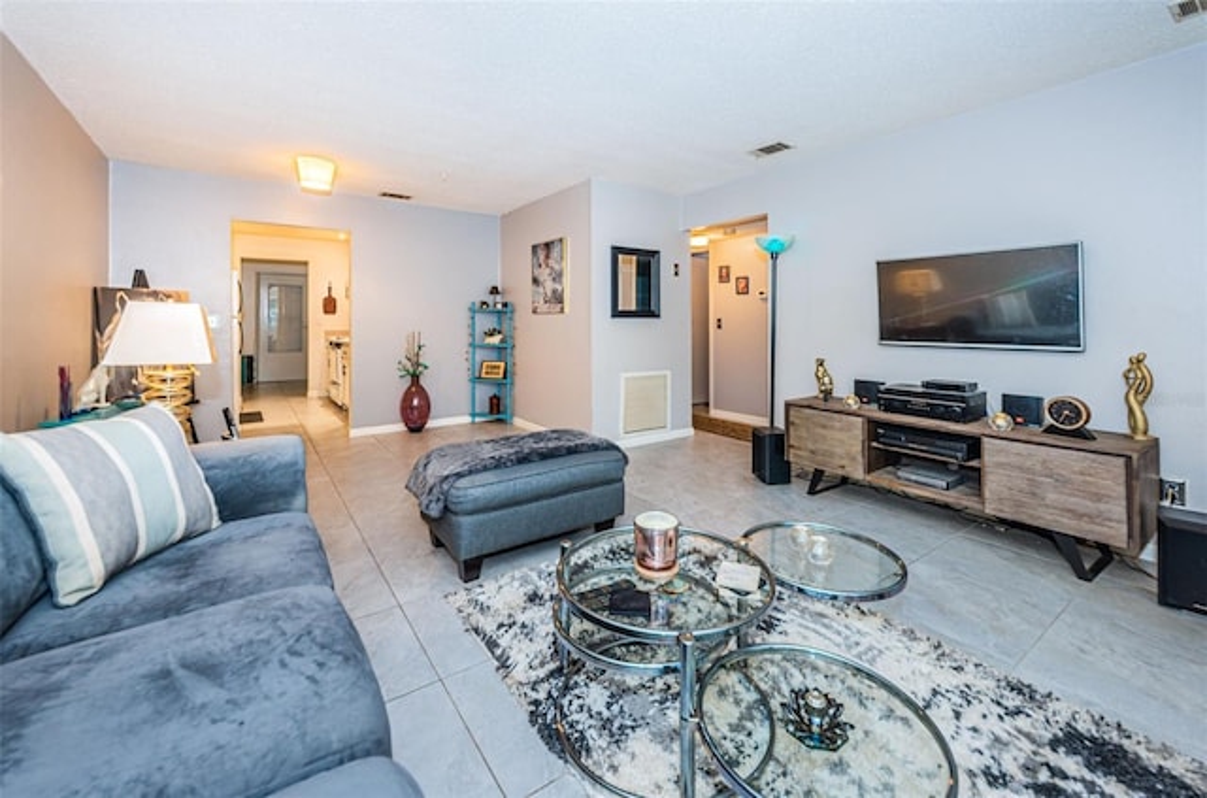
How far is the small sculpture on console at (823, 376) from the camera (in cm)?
372.6
